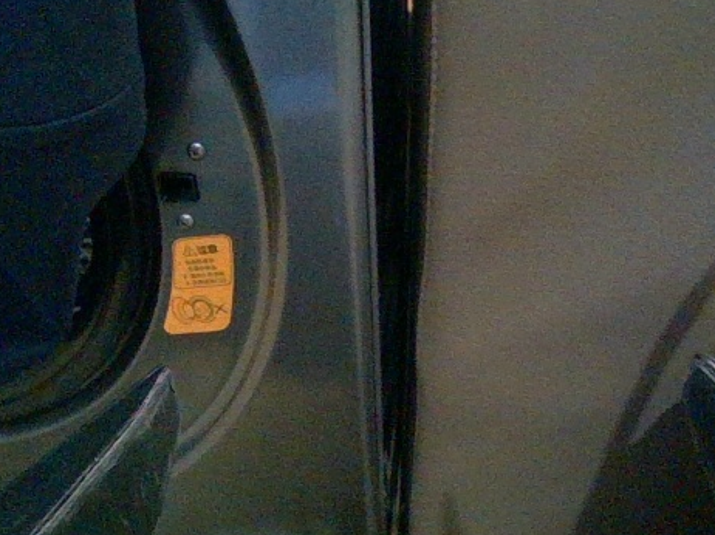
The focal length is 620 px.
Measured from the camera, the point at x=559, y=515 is 0.425 meters away.
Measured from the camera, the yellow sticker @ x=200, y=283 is 0.321 meters away.
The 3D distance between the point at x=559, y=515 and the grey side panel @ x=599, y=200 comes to 0.242 meters.
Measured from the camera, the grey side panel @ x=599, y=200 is 0.292 meters away.
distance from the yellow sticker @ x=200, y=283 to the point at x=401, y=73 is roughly 0.147 meters
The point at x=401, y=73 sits 0.280 meters from the camera.
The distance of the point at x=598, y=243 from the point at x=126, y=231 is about 0.237 meters.
